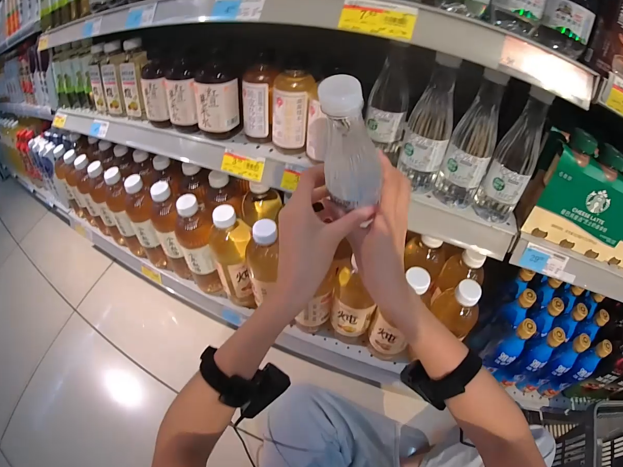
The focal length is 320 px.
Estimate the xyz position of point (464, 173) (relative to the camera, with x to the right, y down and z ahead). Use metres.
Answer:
(0.194, -0.078, 0.371)

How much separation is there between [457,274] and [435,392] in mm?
278

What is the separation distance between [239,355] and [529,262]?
415 millimetres

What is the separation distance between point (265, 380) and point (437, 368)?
0.188m

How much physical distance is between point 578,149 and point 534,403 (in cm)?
57.7

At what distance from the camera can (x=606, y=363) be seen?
0.393 metres

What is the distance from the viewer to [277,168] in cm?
48.7

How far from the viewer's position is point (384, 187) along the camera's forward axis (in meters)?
0.306

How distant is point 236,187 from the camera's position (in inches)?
24.36

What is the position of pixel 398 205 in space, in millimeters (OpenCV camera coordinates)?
(87, -28, 312)

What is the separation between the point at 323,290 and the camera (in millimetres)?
542

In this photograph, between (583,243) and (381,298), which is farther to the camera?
(583,243)

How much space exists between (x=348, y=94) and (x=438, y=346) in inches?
9.90

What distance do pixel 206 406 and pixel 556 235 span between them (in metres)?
0.496

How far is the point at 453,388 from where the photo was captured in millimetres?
269

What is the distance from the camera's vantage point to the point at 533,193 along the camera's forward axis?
14.75 inches

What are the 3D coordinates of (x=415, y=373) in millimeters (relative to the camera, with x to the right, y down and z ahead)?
(116, 163, 327)

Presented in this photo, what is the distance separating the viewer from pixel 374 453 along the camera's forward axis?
44.9cm

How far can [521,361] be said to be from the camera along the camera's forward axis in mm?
481
